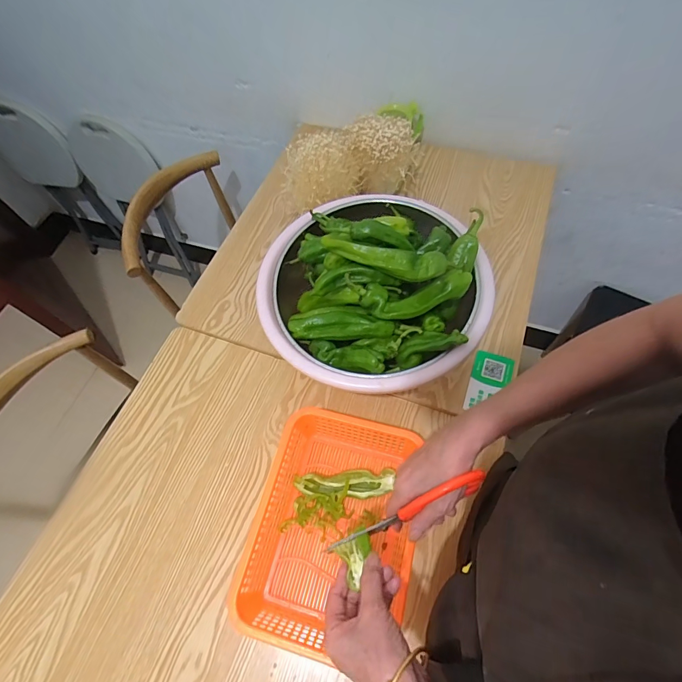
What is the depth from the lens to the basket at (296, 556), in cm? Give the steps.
Edges: (379, 422), (301, 655)
Real span across the view ≈ 33.4 cm
Apparent span = √((379 - 301)² + (655 - 422)²) = 246 px
Focal length ≈ 380 px
Depth = focal length × real span / apparent span = 380 × 33.4 / 246 = 51.6 cm
